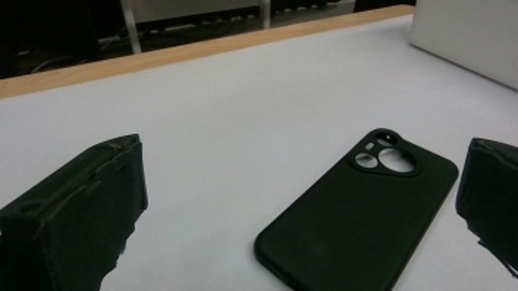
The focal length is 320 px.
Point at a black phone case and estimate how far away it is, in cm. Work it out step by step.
Pixel: (336, 244)
Endpoints: (306, 191), (411, 252)
Span in the image = √((411 - 306)² + (252 - 191)²) = 121 px
True span ≈ 7.5 cm
Depth = focal length × true span / span in the image = 320 × 7.5 / 121 = 19.8 cm
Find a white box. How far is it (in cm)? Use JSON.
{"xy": [499, 22], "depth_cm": 35.2}
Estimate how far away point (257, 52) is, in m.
0.43
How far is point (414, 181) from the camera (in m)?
0.23
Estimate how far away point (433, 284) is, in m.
0.18
